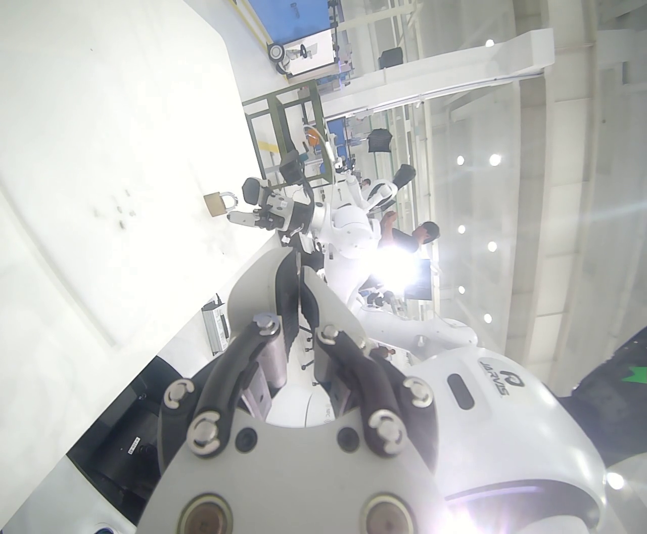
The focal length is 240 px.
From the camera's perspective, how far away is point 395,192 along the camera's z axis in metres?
2.581

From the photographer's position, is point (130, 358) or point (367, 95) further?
point (367, 95)

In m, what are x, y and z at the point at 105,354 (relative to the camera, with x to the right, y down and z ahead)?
(-0.213, 0.091, 0.246)

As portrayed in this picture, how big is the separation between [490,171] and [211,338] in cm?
527.6

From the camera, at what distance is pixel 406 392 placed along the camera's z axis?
0.072m

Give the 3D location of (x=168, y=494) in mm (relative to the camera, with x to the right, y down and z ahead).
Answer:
(-30, 49, 49)

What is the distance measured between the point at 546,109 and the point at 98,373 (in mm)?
5139

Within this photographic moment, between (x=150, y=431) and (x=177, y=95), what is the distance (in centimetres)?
82.0

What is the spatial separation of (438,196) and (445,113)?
1.679 meters

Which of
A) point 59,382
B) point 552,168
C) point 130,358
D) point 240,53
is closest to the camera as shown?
point 59,382

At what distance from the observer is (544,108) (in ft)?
10.179

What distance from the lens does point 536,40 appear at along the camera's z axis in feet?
8.009

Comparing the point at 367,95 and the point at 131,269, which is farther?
the point at 367,95

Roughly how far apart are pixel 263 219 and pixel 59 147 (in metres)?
0.281

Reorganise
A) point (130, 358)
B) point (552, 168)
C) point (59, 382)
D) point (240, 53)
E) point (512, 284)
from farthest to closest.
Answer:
point (512, 284), point (552, 168), point (240, 53), point (130, 358), point (59, 382)

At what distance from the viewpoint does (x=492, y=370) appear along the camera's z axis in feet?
1.223

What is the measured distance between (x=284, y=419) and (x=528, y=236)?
522.8 cm

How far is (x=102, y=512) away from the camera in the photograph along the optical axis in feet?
1.272

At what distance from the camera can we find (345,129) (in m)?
4.804

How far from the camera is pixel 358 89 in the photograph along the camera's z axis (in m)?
3.568

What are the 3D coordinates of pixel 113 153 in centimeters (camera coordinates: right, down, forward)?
(-24.0, -14.5, 28.9)

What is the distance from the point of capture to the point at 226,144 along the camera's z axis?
59.4cm

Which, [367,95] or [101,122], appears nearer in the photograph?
[101,122]
